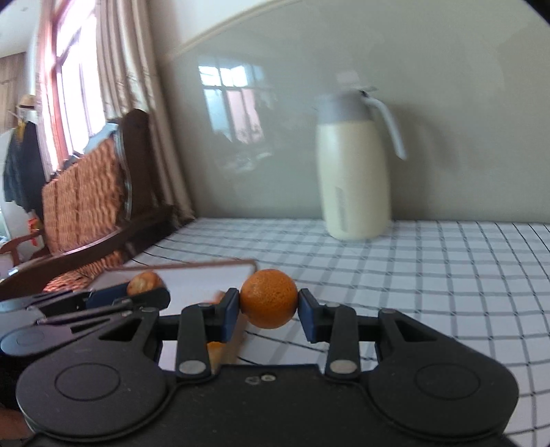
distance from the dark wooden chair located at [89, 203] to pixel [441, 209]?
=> 1123mm
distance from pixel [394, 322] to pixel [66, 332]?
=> 159mm
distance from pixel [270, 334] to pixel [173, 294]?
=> 196mm
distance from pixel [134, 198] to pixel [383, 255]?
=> 678mm
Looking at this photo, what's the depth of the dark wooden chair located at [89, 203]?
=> 812mm
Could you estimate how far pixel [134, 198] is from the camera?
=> 690mm
